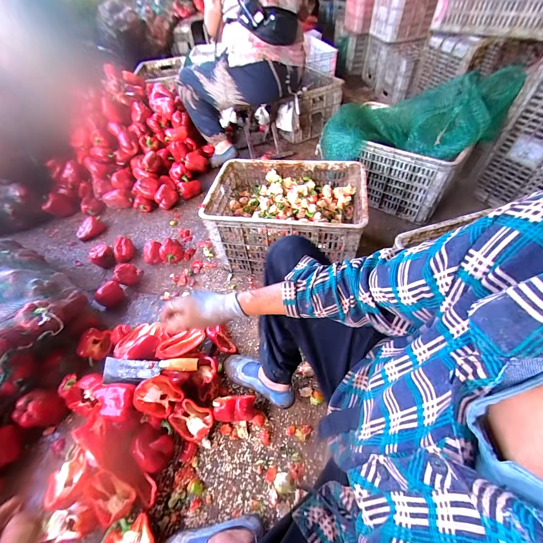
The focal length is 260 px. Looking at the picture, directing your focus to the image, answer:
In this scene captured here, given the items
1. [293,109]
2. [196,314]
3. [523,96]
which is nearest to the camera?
[196,314]

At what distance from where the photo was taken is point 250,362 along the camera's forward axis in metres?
0.77

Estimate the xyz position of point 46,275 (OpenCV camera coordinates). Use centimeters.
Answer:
(-74.7, 1.4, 86.3)

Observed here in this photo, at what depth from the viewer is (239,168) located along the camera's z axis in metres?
1.05

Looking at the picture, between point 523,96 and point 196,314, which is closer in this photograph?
point 196,314

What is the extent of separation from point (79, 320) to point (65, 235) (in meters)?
0.69

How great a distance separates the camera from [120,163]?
149.0 cm

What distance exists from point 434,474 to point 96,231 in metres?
1.49

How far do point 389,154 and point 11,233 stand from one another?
71.90 inches

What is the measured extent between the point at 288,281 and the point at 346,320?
0.394 feet

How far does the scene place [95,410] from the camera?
0.66m

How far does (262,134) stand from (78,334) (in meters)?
1.60

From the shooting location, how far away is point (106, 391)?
656mm

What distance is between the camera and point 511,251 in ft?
0.67

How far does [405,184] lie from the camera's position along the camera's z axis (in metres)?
1.04

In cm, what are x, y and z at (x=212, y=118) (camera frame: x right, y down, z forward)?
(-33.5, -86.3, 147.3)

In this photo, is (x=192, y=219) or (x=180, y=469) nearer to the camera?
(x=180, y=469)

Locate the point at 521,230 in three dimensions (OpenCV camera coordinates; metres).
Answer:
(0.195, -0.032, 0.204)

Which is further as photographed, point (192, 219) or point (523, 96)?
point (192, 219)

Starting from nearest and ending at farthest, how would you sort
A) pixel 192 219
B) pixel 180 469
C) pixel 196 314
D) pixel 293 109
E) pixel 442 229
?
1. pixel 196 314
2. pixel 180 469
3. pixel 442 229
4. pixel 192 219
5. pixel 293 109

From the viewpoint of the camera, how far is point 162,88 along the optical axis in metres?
1.64

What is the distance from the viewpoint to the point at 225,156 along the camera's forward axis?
4.833 feet

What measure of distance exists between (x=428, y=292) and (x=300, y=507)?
36.1 cm
